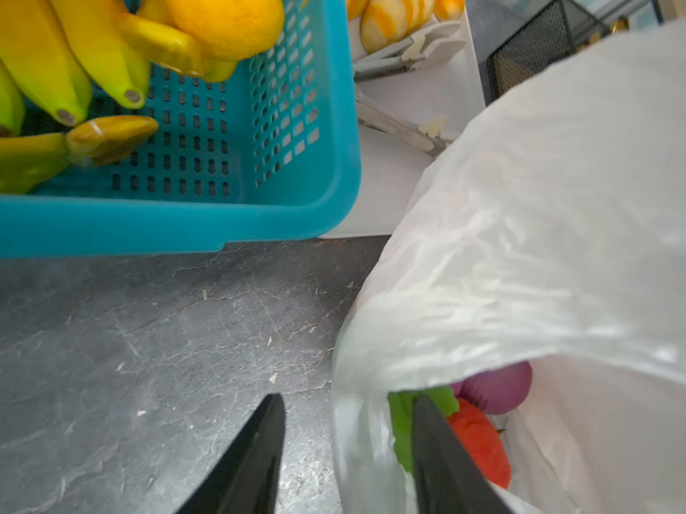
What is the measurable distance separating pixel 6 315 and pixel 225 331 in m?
0.107

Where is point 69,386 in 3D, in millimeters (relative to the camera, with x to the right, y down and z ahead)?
(-148, 65, 159)

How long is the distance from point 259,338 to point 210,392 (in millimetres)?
42

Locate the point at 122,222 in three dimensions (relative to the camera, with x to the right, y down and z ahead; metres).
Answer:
(-0.070, -0.011, 0.092)

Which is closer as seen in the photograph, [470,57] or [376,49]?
[376,49]

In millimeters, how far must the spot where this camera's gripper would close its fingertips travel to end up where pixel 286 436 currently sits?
137

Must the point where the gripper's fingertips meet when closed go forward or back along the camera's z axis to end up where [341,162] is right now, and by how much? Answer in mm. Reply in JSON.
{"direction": "forward", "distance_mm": 38}

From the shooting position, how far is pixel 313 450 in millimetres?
213

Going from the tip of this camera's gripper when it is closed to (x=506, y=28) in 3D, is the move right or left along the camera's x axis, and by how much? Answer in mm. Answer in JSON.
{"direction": "right", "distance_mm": 255}

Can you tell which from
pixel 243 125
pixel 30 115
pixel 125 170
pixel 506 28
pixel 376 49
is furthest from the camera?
pixel 506 28

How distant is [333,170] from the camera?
0.133 m

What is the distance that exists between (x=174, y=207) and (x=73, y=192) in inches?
4.78

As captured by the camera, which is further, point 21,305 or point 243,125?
point 243,125

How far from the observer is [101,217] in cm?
8.9

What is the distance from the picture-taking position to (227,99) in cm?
21.3

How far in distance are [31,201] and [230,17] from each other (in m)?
0.123

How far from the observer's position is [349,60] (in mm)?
142

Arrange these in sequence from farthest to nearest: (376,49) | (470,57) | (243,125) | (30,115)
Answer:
1. (470,57)
2. (376,49)
3. (243,125)
4. (30,115)

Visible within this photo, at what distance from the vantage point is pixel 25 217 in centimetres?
8.2

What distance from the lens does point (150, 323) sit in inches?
7.04

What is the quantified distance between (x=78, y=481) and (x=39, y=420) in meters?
0.036

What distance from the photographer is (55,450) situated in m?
0.154

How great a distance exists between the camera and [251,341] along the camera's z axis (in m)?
0.204

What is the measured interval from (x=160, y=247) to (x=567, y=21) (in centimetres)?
44.9

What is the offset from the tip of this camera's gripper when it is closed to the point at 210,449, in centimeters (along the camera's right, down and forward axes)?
(-8.3, 6.4, 8.9)

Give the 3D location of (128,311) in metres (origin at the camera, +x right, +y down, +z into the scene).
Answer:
(-0.129, 0.030, 0.175)

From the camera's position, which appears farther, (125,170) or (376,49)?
(376,49)
